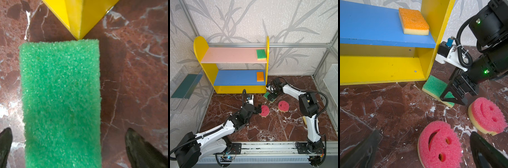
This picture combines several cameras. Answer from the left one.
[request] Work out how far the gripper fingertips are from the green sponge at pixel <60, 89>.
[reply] 3.4 cm.
